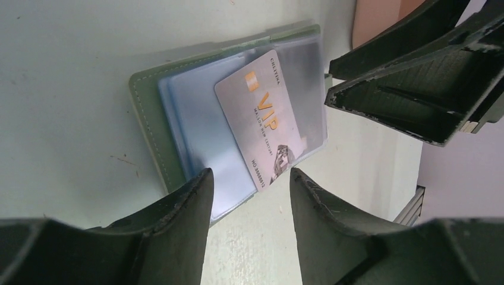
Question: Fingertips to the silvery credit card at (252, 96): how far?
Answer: approx 1.9in

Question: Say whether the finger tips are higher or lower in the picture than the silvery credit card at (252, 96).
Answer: lower

